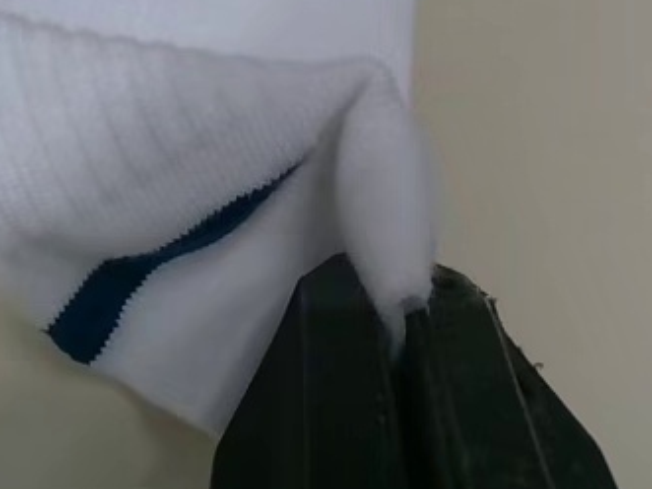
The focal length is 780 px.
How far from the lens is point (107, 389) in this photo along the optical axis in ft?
0.334

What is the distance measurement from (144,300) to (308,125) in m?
0.029

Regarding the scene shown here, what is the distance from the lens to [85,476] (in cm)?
10.2

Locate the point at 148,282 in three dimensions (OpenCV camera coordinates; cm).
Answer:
(-2.1, 0.5, 9.4)

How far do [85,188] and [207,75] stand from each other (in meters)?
0.020

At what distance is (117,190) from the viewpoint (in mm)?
90

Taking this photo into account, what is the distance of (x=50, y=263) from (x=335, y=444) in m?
0.048

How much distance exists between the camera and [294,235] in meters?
0.094

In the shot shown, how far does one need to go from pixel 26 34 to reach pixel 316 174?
0.039m

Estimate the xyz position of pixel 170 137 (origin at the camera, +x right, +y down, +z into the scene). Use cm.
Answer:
(-1.8, -1.3, 9.0)

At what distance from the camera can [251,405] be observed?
6.7 cm

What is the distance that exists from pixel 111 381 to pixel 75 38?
0.044 metres

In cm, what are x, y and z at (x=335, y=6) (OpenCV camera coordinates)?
(0.2, -3.7, 11.9)

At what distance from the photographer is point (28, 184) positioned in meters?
0.088

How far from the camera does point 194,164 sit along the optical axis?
91mm

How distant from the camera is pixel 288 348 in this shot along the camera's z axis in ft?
0.232

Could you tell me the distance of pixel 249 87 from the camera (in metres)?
0.095
